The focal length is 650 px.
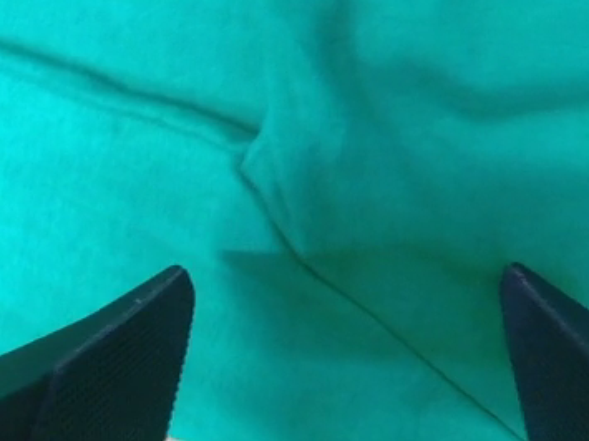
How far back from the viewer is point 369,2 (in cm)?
13.9

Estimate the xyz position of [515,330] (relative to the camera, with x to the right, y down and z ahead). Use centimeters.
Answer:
(4.7, 2.3, 13.5)

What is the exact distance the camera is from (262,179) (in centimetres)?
15.5

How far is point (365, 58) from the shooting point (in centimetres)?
14.2

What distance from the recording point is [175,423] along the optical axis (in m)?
0.186

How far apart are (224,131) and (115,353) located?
0.066 m

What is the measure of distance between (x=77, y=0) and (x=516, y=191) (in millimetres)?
114

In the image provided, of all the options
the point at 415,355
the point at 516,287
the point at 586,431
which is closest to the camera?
the point at 586,431

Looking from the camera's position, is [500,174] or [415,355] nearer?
[500,174]

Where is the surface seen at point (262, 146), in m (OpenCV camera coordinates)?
(-0.007, -0.017, 0.154)

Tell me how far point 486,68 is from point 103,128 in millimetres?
95

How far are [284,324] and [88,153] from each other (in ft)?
0.217

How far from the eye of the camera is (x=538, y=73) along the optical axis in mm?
130

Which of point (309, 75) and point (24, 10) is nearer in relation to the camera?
point (309, 75)

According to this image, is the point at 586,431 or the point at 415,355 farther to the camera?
the point at 415,355

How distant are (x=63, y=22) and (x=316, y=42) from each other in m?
0.066

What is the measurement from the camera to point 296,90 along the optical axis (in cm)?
14.7

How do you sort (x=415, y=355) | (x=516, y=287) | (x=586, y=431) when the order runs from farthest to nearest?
(x=415, y=355)
(x=516, y=287)
(x=586, y=431)

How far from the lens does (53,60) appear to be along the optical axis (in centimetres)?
17.0

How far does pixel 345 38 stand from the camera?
0.143m

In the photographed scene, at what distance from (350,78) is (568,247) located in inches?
2.43

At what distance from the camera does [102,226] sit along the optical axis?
17.8 centimetres

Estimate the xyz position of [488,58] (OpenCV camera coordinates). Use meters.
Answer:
(0.041, -0.034, 0.133)
